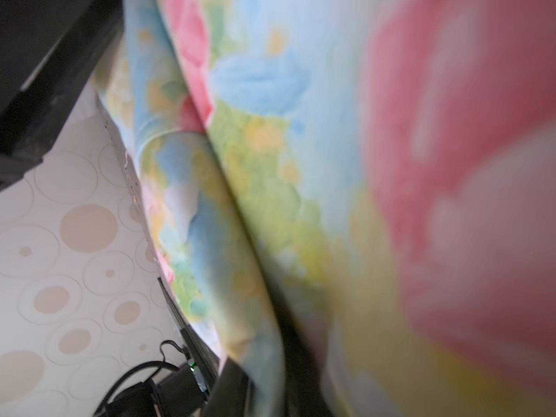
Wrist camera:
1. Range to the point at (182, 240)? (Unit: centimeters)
7.1 cm
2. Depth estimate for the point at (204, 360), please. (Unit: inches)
14.6 in
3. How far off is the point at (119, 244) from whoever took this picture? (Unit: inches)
21.7 in
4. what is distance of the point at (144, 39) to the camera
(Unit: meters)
0.072 m
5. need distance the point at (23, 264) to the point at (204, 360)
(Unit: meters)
0.426 m
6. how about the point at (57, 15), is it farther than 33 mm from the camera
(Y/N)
Y
